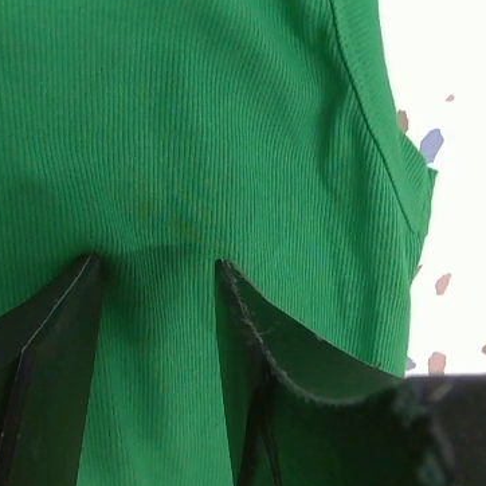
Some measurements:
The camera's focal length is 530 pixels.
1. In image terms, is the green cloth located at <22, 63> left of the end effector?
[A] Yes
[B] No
A
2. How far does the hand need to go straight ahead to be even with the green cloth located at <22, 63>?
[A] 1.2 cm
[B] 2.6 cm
B
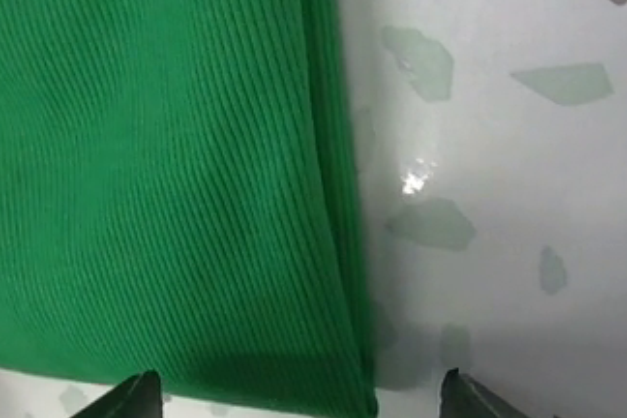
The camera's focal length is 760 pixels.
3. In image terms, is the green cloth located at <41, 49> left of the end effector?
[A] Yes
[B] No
A
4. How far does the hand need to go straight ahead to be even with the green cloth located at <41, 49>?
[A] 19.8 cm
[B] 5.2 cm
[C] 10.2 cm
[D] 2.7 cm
B
